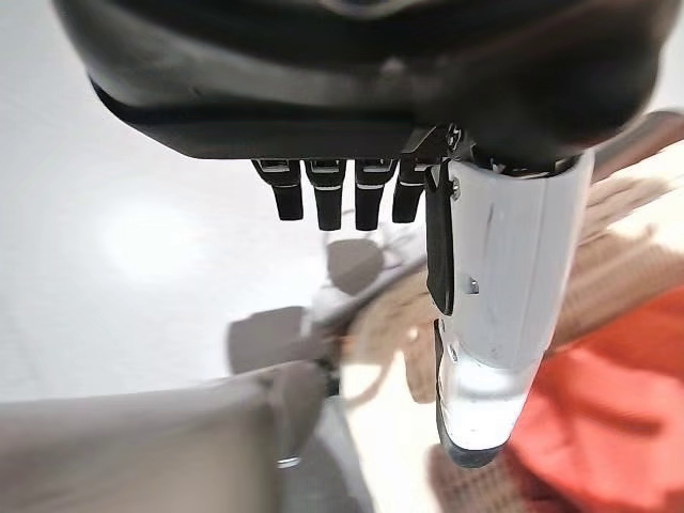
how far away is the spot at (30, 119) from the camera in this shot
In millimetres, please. 521 mm
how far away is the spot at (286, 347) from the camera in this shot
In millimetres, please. 508 mm
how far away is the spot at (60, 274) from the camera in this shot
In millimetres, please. 500 mm
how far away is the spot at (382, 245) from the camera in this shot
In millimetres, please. 537 mm
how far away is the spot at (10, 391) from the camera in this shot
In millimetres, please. 480 mm
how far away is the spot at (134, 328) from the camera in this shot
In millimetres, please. 495 mm
